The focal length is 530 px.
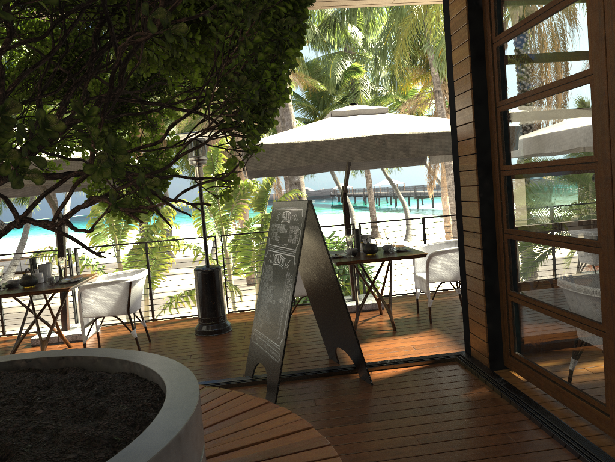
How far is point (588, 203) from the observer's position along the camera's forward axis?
9.46 feet

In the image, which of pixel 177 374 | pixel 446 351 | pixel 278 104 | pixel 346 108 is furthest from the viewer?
pixel 346 108

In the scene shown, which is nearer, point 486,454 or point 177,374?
point 177,374

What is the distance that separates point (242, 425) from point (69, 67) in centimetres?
179

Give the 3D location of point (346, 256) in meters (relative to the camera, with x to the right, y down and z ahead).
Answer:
(0.40, 0.37, 5.49)

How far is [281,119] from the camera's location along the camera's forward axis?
1268 cm

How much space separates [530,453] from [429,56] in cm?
2034

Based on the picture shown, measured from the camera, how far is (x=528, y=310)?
11.9 ft

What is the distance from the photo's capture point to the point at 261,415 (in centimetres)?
227

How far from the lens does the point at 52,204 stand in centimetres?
597

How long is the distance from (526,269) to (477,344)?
2.81 ft

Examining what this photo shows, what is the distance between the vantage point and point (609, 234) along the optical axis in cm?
270

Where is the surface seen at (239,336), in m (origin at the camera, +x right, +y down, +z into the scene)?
(-0.71, 1.21, 5.56)

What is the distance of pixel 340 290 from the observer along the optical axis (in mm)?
3797

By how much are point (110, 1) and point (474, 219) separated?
3.17 m

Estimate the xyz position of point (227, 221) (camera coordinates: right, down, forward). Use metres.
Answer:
(-1.97, 0.02, 13.16)

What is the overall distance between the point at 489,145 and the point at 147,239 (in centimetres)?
836

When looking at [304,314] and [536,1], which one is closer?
[536,1]

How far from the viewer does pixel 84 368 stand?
2.24 metres

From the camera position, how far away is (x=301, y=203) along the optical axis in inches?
150

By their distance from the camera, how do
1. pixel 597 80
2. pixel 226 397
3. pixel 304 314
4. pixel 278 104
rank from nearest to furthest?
pixel 278 104
pixel 226 397
pixel 597 80
pixel 304 314

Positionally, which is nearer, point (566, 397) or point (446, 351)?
point (566, 397)

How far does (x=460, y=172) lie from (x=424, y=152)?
417mm
